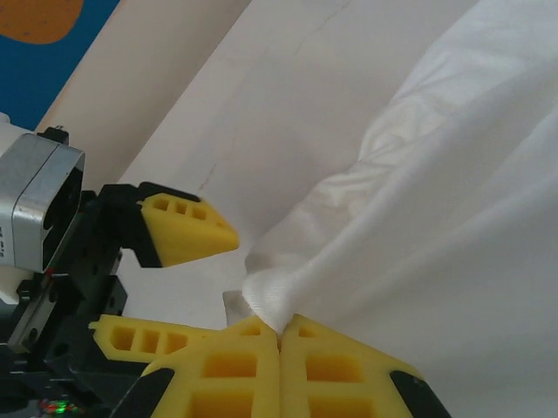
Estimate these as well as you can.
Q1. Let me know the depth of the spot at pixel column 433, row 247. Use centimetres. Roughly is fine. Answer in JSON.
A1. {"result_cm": 21}

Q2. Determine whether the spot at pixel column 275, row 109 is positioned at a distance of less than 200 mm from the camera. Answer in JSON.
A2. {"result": false}

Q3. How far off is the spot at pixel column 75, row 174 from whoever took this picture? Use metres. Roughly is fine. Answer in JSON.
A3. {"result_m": 0.15}

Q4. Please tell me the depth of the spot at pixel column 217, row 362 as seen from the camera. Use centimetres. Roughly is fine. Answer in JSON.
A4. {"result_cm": 7}

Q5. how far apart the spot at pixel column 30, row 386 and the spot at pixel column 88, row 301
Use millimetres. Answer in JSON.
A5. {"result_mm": 43}

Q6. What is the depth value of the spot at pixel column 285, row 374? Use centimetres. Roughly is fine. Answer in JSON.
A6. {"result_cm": 6}

